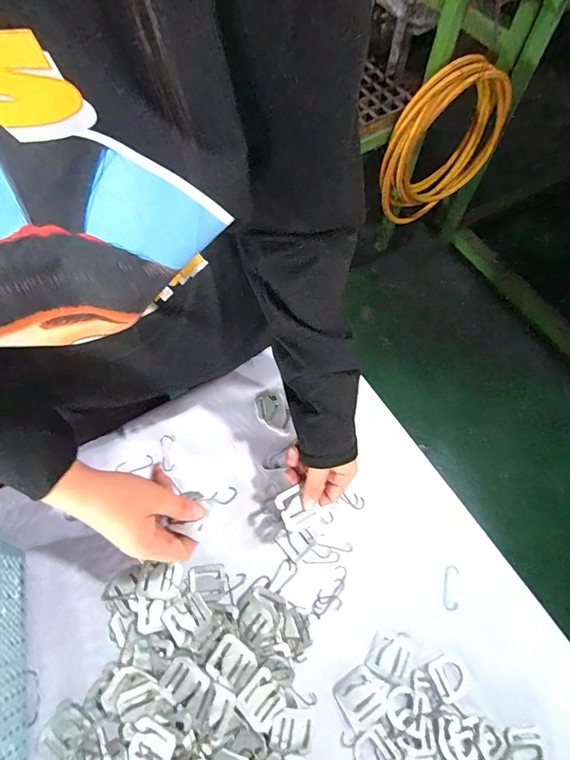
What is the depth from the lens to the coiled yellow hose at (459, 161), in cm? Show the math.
Edges: (498, 68), (384, 215)
True size across the view ≈ 47.8 cm
Apparent size = √((498 - 384)² + (215 - 68)²) = 186 px
Focal length ≈ 400 px
Depth = focal length × true size / apparent size = 400 × 47.8 / 186 = 102.8 cm
